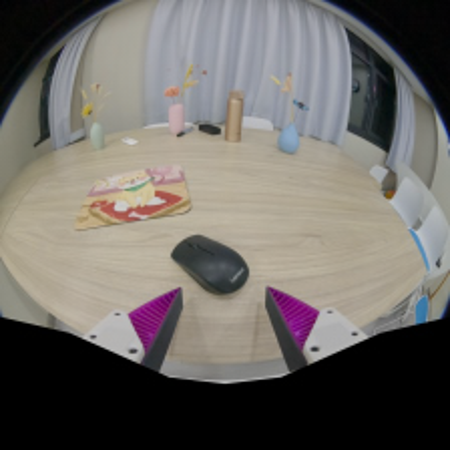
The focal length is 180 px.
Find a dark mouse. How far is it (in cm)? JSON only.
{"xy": [213, 266], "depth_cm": 20.5}
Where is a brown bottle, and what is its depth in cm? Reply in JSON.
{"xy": [234, 125], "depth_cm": 60.0}
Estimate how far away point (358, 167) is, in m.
0.713
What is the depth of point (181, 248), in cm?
23.3
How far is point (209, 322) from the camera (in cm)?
18.1
